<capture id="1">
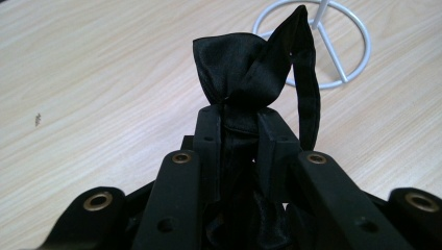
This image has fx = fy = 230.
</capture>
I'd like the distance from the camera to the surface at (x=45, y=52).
Around 11.5in.
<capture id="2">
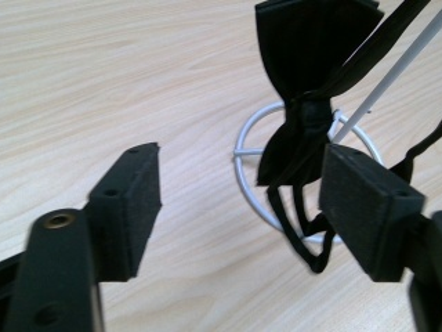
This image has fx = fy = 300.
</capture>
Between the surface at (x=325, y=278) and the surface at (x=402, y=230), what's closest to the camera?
The surface at (x=402, y=230).
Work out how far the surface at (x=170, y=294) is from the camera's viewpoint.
Around 8.0in.
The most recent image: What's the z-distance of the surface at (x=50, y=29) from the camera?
Around 11.6in.
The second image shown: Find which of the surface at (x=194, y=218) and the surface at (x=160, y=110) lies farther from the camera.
The surface at (x=160, y=110).
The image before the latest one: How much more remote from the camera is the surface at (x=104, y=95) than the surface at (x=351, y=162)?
Around 1.7in.
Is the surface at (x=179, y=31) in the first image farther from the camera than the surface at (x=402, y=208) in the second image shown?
Yes.
